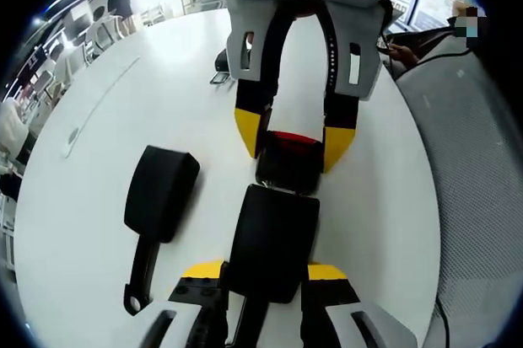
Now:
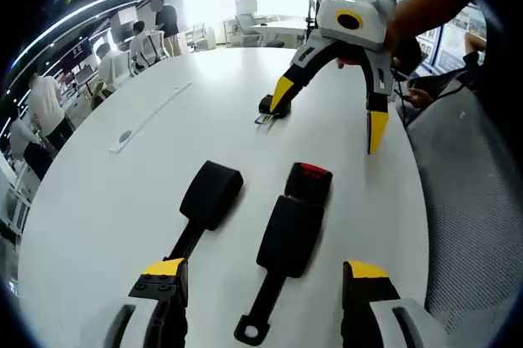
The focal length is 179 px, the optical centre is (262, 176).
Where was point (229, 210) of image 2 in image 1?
[187, 209]
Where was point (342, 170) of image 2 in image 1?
hidden
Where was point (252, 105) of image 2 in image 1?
[207, 66]
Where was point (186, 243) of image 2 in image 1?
[143, 264]
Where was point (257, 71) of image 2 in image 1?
[213, 30]
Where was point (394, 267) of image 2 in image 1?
[405, 253]
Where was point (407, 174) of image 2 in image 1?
[406, 135]
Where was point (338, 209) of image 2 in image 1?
[333, 187]
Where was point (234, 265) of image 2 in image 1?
hidden
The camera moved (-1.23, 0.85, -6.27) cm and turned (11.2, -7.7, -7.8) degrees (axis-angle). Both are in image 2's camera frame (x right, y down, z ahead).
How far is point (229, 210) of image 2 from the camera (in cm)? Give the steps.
Match in image 1: (187, 209)
Lens distortion: too large to triangulate
Depth ~ 20.5 cm
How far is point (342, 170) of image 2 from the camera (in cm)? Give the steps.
Match in image 1: hidden, so can't triangulate
Depth ~ 23.2 cm
